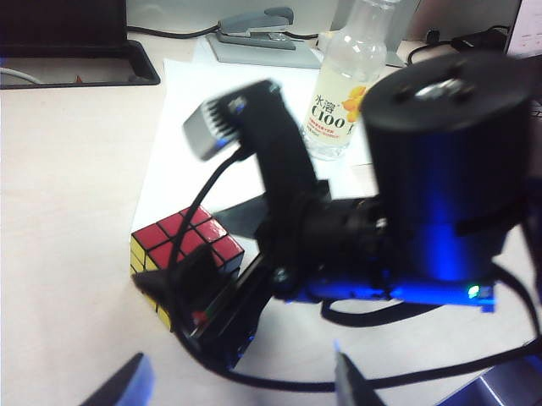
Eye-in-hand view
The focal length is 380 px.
**Question:** how far do I still have to push forward to be even with the bottle @ (354, 61)
**Answer:** About 34.9 cm.

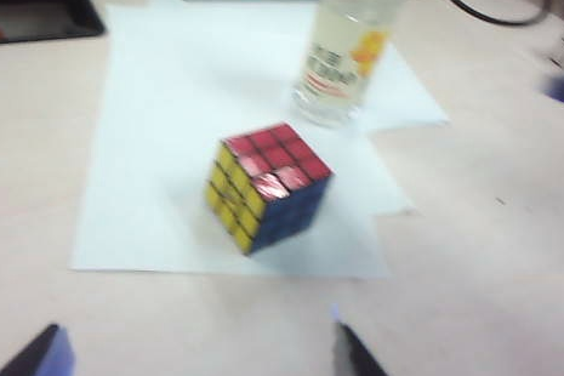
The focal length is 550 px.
**Question:** how far do I still have to push forward to be even with the bottle @ (360, 3)
**Answer:** About 34.6 cm.

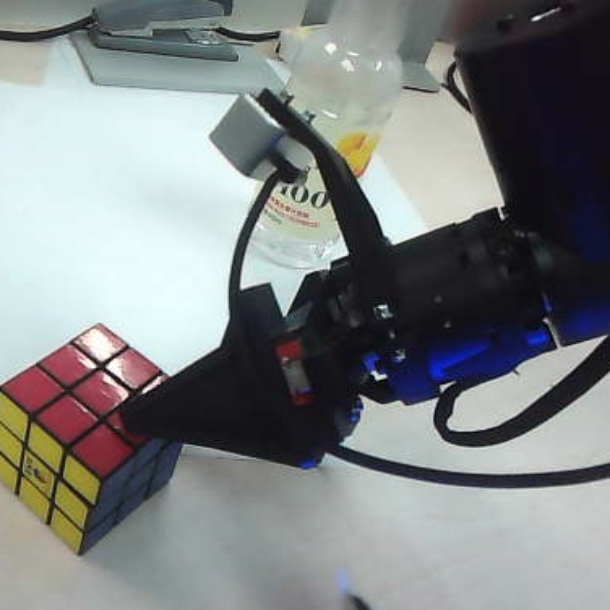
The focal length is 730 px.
**Question:** how far do I still have to push forward to be even with the cube @ (67, 455)
**Answer:** About 15.0 cm.

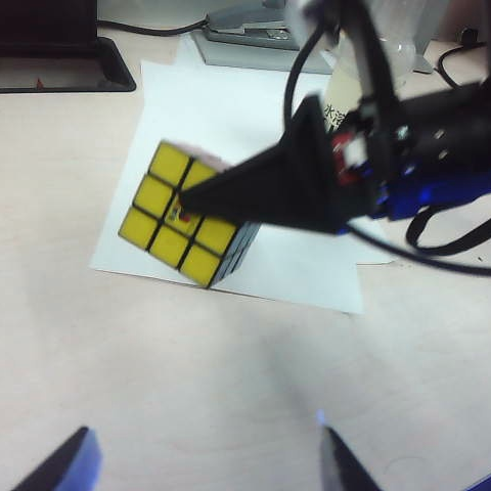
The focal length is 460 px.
**Question:** how far do I still have to push forward to be even with the bottle @ (396, 17)
**Answer:** About 34.6 cm.

